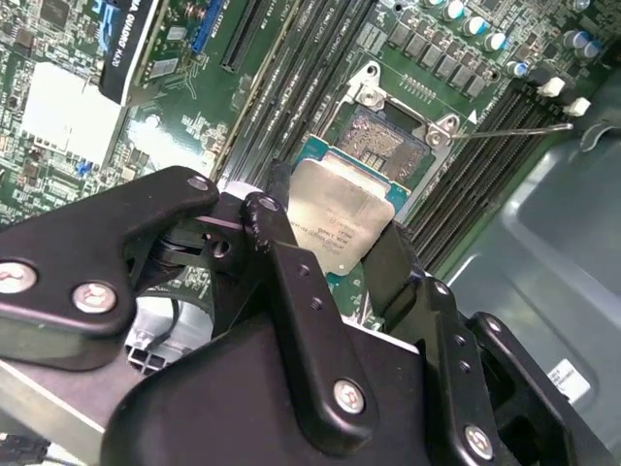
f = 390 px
Measured from the camera, the point at 544,36 sits behind the cpu near 335,218 by 6 centimeters.
The z-distance from the camera to the open socket near 388,141 is 22 centimeters.
The cpu near 335,218 and the point at 519,249 sit about 14 centimeters from each other.
Measured from the camera, the closer of the point at 565,427 and the point at 526,179 is the point at 565,427.
In the real scene, the open socket near 388,141 and the point at 136,24 are separated by 14 centimeters, point to point.
The point at 519,249 sits 23 centimeters from the camera.
